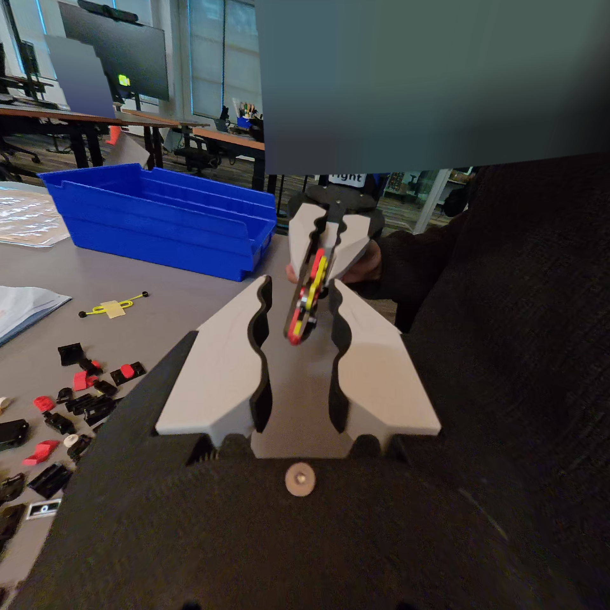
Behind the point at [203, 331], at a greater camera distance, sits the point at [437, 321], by 16.9cm.
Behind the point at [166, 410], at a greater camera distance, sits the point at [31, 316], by 20.1cm.
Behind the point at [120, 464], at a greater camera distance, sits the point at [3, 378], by 15.7cm.
